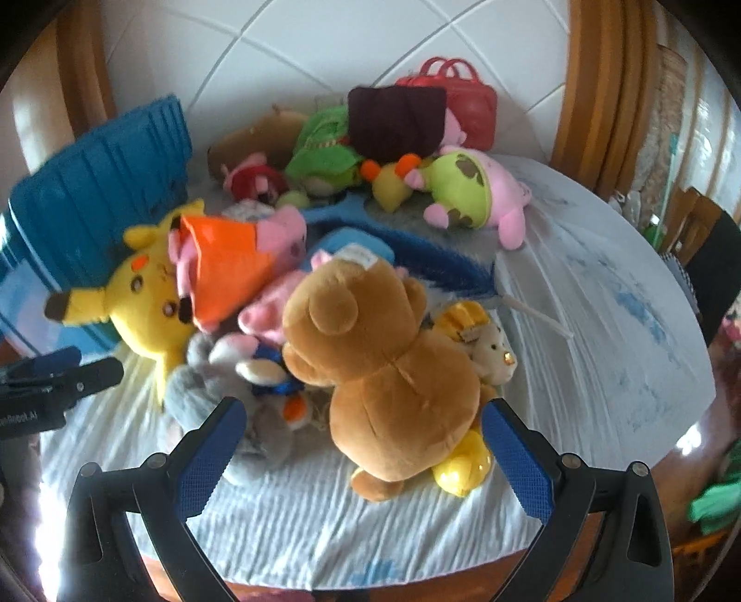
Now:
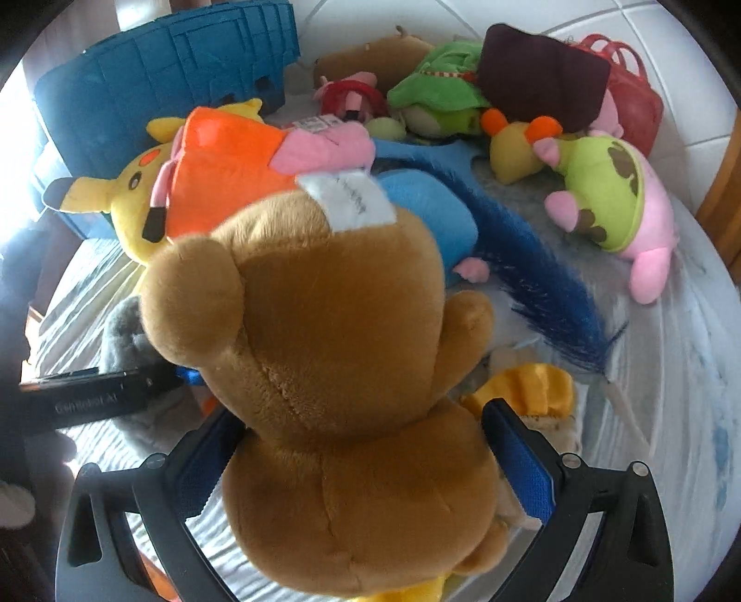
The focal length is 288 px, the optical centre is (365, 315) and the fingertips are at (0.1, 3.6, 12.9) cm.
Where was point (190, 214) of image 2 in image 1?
[214, 296]
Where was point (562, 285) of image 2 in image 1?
[453, 262]
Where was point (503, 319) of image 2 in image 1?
[428, 293]
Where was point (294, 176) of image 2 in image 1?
[270, 253]
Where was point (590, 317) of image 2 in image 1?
[478, 271]
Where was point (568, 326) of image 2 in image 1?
[466, 280]
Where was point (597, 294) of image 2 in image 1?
[480, 258]
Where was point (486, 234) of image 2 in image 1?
[398, 251]
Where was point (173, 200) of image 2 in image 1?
[200, 288]
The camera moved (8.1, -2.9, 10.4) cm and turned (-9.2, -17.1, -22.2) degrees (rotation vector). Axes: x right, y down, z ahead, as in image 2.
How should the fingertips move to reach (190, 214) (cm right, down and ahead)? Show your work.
Match in image 1: (214, 296)
Lens distortion: too large to triangulate
Estimated depth ≈ 17.0 cm
Right of the camera ≈ -12.6 cm
Down from the camera ≈ -7.3 cm
From the fingertips = (right, down, depth) − fingertips = (-12.6, -7.3, 17.0) − (0.1, 3.6, 12.9) = (-12.7, -10.9, 4.1) cm
Between the fingers? no
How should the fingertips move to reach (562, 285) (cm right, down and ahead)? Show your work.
Match in image 1: (453, 262)
Lens distortion: too large to triangulate
Estimated depth ≈ 15.8 cm
Right of the camera ≈ 13.1 cm
Down from the camera ≈ -2.0 cm
From the fingertips = (right, down, depth) − fingertips = (13.1, -2.0, 15.8) − (0.1, 3.6, 12.9) = (13.0, -5.6, 2.9) cm
Between the fingers? no
